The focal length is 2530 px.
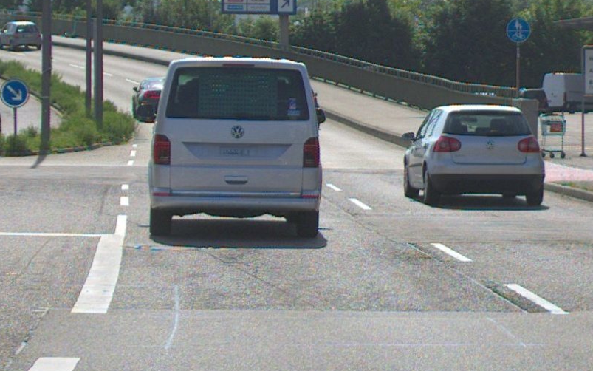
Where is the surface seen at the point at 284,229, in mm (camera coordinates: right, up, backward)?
(-130, -473, -27515)

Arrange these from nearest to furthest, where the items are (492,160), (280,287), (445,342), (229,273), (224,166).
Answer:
(445,342) < (280,287) < (229,273) < (224,166) < (492,160)

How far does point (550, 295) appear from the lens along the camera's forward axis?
18923mm

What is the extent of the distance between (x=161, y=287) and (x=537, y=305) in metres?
2.86

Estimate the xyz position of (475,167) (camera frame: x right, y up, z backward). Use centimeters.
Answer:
(253, 25, -3557)

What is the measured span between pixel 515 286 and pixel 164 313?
367cm

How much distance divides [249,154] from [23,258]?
480 cm

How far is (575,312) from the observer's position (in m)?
17.7

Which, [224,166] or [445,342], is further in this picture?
[224,166]

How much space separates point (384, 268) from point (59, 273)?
2.93m

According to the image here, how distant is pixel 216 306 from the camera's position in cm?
1772

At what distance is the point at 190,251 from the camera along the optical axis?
76.8ft

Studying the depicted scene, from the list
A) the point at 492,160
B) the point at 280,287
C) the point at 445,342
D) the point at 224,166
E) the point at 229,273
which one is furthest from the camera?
the point at 492,160

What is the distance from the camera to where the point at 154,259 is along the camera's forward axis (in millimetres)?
22304

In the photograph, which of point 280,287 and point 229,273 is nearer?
point 280,287

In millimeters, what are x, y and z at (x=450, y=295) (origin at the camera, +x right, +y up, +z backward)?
(1141, -812, -18797)

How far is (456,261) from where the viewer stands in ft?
73.9

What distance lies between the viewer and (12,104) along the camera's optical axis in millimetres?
67928

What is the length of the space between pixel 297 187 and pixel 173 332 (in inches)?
409

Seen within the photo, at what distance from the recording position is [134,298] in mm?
18088

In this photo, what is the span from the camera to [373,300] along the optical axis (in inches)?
724

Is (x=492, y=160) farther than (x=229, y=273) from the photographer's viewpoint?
Yes

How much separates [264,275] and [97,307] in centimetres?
318
